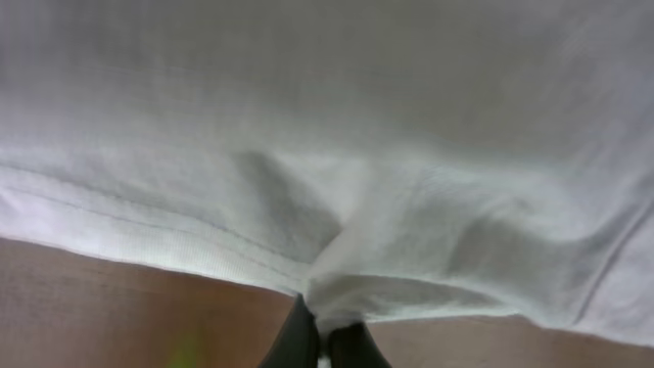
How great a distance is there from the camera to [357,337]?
64mm

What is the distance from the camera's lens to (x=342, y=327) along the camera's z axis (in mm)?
68

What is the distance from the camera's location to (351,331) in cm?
6.6

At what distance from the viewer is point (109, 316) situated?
0.397 ft
